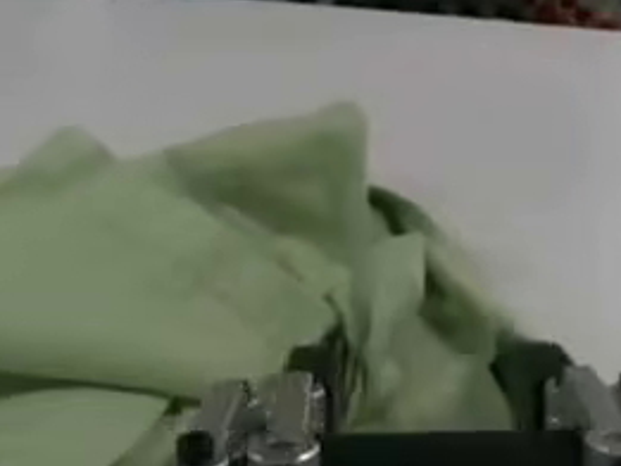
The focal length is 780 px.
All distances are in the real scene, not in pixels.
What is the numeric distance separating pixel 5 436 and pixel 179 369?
59 mm

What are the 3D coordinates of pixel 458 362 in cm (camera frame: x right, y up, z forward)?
(4.5, -3.9, 23.4)

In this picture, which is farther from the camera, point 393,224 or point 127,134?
point 127,134

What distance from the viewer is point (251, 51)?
43.1 cm

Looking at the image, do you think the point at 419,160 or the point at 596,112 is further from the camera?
the point at 596,112

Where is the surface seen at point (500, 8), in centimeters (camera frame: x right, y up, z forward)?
(32.6, 38.4, 128.6)

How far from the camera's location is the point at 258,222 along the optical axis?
26.5cm

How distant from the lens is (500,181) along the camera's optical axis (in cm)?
33.5

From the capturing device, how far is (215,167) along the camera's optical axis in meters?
0.265

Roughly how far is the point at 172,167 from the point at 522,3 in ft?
3.717

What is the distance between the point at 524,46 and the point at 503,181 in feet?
0.657

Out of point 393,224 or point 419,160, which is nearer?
point 393,224

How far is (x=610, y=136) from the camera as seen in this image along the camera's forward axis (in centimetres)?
38.8

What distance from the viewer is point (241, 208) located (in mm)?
265

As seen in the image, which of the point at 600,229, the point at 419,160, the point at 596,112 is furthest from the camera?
the point at 596,112

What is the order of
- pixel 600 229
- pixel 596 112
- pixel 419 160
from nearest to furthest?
pixel 600 229 < pixel 419 160 < pixel 596 112

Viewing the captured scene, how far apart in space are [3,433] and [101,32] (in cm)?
28.6

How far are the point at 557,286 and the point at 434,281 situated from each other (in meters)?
0.057

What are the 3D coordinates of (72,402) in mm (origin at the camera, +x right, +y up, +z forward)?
(-60, -43, 211)

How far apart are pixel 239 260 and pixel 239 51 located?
214 mm

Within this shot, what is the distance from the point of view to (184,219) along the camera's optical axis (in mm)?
255

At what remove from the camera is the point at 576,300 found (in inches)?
10.46

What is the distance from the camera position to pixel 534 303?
0.862 feet
